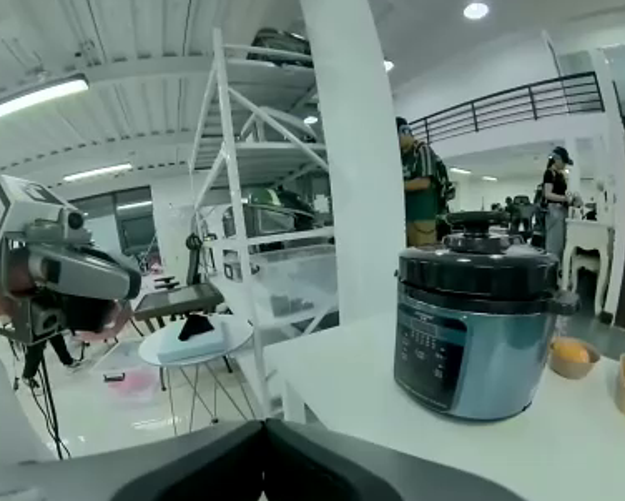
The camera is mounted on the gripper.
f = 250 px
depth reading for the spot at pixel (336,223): 1.22 m.
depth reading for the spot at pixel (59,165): 3.08 m.
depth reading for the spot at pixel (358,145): 1.06 m.
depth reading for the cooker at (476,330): 0.28 m.
